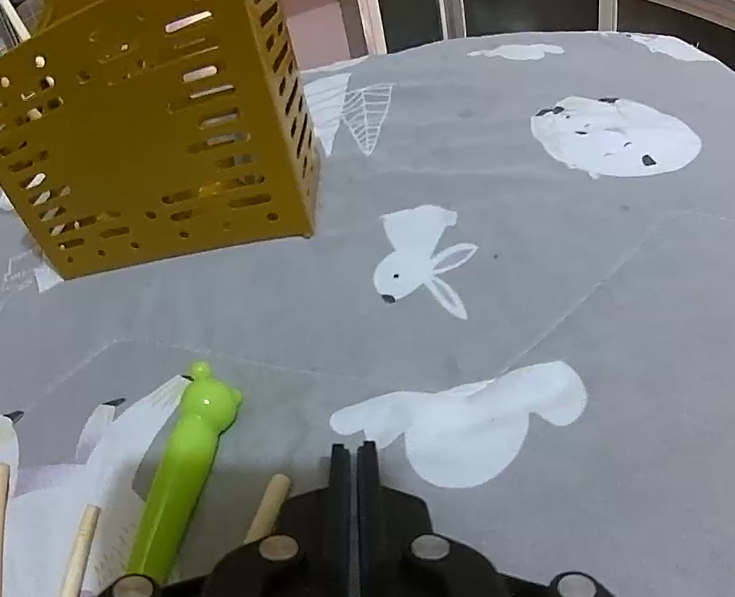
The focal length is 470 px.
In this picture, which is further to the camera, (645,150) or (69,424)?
(645,150)

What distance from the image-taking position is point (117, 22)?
0.445 feet

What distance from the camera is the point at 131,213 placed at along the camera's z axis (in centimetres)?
20.0

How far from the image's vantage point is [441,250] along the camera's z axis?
0.618 feet

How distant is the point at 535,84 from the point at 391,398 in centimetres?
24.8

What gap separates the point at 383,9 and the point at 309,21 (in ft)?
0.71

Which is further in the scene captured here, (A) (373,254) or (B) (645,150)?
(B) (645,150)

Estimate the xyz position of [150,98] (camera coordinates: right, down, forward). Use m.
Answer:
(-0.085, -0.081, 0.161)

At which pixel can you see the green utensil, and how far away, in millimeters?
(188, 472), 127 millimeters

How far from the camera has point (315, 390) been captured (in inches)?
6.02

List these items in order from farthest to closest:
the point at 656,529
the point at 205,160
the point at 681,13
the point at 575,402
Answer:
the point at 681,13 → the point at 205,160 → the point at 575,402 → the point at 656,529

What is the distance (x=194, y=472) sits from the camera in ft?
0.42

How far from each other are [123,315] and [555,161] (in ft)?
0.73

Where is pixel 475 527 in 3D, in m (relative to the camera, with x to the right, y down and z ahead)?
(0.030, 0.061, 0.114)

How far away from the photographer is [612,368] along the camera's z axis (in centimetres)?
13.9

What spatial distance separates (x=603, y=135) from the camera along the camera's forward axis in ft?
0.77

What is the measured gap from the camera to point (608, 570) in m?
0.10

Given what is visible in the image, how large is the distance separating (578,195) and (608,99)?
4.86 inches
